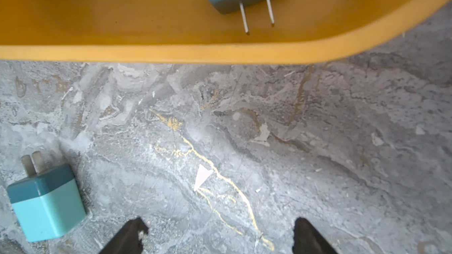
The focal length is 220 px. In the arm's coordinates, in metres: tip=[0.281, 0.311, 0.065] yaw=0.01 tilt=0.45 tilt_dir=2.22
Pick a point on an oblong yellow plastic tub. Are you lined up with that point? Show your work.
Oblong yellow plastic tub: pixel (5, 0)
Spot straight below the gripper: (244, 183)
Offset right in the image ≈ -0.149 m
Offset up in the image ≈ 0.106 m
Image right, in the arm's axes = (cos(yaw), sin(yaw)) = (cos(0.01), sin(0.01)) = (1.000, 0.010)
Image up, in the arm's axes = (-sin(yaw), cos(yaw)) = (-0.010, 1.000)
Move = offset right × image right + offset up × image up = -0.149 × (1.000, 0.010) + 0.106 × (-0.010, 1.000) = (-0.150, 0.105) m
New position = tip + move = (0.281, 0.311) + (-0.150, 0.105) = (0.131, 0.416) m
Distance to move = √((-0.150)² + 0.105²) = 0.183 m
Lined up (within 0.02 m)? 0.183 ≥ 0.02, so no
